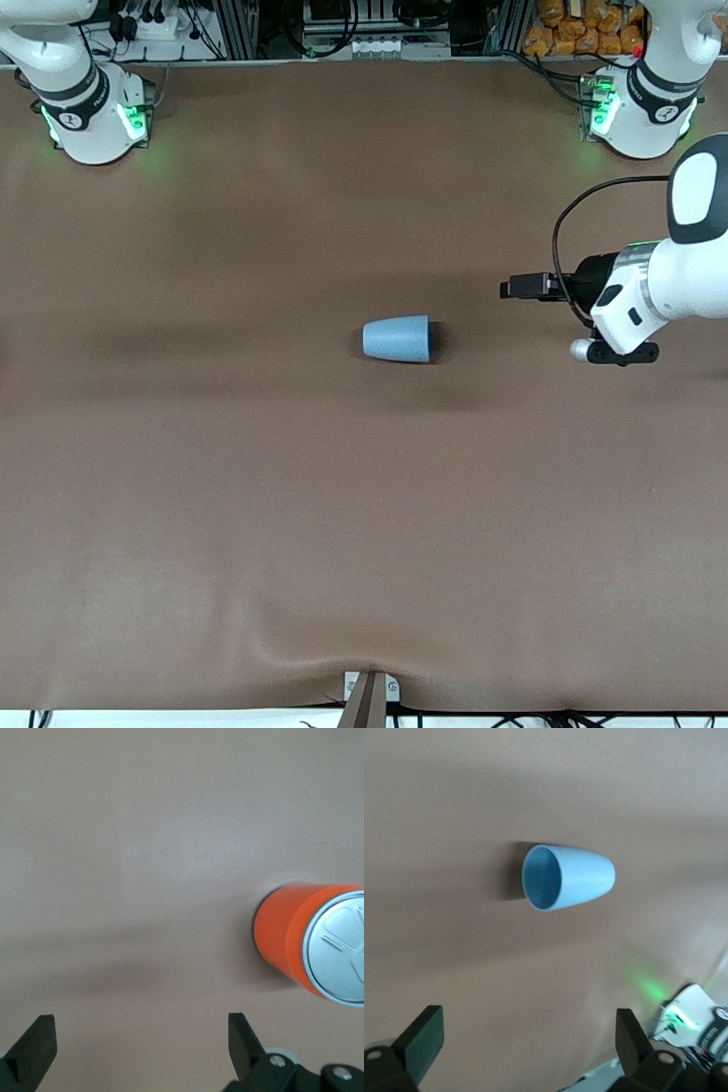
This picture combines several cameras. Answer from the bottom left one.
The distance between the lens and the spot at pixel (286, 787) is 60 centimeters.
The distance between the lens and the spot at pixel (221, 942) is 62 centimeters.
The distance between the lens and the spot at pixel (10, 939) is 59 centimeters.
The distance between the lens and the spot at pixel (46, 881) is 59 centimeters.
